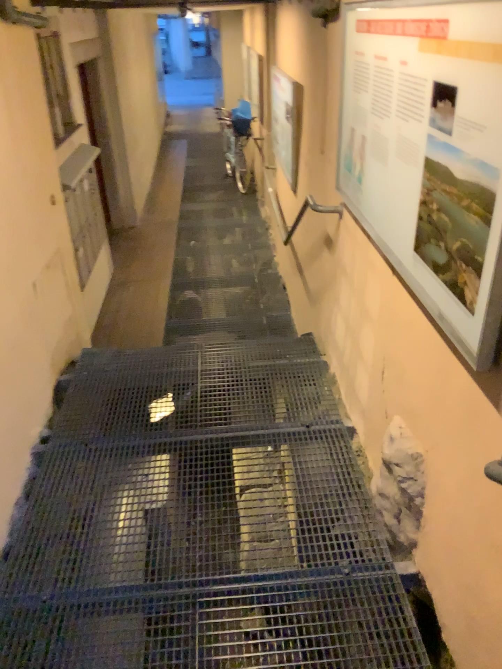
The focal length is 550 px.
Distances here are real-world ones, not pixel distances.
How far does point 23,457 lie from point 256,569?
4.39 feet

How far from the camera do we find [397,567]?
234 centimetres

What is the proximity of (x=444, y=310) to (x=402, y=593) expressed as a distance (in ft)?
3.98

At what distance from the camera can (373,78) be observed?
233 centimetres

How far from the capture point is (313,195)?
427cm

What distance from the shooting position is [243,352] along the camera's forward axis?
146 inches

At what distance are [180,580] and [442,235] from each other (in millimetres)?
1668

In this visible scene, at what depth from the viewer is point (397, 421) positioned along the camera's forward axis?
2312 mm

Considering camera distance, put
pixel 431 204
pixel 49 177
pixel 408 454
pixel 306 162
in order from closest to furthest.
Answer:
pixel 431 204 < pixel 408 454 < pixel 49 177 < pixel 306 162

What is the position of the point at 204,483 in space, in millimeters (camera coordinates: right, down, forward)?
(-224, 763, 2682)

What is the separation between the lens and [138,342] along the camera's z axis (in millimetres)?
4598

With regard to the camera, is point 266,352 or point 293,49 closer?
point 266,352

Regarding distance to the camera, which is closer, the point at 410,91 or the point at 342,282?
the point at 410,91

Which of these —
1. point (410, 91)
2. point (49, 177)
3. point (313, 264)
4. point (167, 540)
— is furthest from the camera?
point (313, 264)

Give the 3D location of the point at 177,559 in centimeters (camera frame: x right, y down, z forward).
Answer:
(-30, 98, 231)

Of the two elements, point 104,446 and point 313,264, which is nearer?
point 104,446

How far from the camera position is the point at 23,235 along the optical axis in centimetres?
293

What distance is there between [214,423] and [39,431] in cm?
97

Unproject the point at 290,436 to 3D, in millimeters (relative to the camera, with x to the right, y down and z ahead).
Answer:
(216, 584, 2938)

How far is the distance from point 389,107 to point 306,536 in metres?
1.80

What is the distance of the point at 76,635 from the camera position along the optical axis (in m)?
2.06

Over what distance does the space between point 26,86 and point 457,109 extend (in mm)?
2449

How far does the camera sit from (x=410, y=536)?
2.24m
